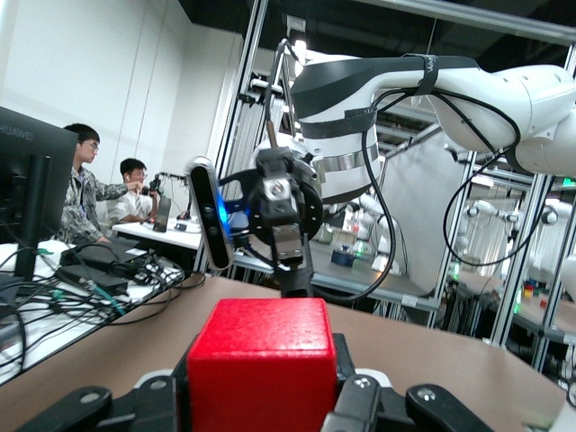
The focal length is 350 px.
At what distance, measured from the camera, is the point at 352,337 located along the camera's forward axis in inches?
40.36

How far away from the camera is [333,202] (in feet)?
1.559

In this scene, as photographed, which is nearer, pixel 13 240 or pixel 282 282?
pixel 282 282

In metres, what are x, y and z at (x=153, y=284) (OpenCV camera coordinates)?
(-0.429, 0.202, 1.085)

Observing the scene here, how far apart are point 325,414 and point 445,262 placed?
6.603 feet

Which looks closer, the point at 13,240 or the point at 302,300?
the point at 302,300

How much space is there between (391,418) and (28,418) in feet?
1.809

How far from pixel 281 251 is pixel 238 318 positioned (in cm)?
21.1

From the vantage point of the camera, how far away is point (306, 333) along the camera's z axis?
12.7cm

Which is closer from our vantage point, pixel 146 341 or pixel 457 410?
pixel 457 410

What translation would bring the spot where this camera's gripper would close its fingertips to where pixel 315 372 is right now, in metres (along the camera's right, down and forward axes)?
(0.018, -0.013, -0.051)

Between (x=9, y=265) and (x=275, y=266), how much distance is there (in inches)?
35.85

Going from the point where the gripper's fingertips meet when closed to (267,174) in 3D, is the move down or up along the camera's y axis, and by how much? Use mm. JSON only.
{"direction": "up", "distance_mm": 110}

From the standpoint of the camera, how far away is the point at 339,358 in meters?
0.133

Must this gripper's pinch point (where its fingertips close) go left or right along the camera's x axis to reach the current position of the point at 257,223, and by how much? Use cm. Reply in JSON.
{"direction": "left", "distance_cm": 2.3}

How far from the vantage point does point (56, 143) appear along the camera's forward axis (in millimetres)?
937

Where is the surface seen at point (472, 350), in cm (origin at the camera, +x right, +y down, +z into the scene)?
(61.3, 44.0, 116.5)

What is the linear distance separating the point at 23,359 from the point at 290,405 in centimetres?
64.1

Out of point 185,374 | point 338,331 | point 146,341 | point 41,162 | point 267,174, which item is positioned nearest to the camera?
point 185,374

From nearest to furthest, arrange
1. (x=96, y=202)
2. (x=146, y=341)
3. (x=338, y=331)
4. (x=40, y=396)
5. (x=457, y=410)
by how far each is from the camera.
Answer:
1. (x=457, y=410)
2. (x=40, y=396)
3. (x=146, y=341)
4. (x=338, y=331)
5. (x=96, y=202)

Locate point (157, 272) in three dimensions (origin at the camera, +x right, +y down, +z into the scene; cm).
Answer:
(-44.6, 17.5, 116.7)

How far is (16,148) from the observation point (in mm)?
797

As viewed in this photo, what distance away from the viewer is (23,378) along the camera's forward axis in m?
0.530

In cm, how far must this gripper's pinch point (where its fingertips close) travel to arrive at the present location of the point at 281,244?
18.8

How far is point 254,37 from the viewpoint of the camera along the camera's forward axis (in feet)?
4.252

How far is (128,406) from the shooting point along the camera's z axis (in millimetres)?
108

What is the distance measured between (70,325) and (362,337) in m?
0.765
